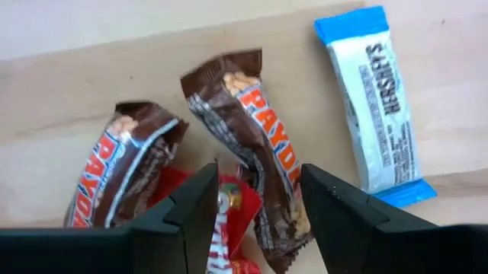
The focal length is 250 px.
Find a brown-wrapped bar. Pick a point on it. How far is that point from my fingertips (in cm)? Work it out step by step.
Where the fingertips would meet: pixel (266, 177), depth ≈ 10.9 cm
Brown-wrapped bar: pixel (134, 149), depth ≈ 9.7 cm
Forward = object depth − fingertip depth = 9.7 − 10.9 = -1.2 cm
Right of the fingertips ≈ -5.3 cm
Down from the fingertips ≈ -1.3 cm
Distance = √(forward² + right² + down²) = √((-1.2)² + (-5.3)² + (-1.3)²) = 5.6 cm
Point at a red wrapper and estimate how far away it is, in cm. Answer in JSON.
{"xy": [239, 200], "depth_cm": 10.5}
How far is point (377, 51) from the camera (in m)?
0.11
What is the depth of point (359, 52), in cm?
10.6
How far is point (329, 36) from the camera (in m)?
0.11
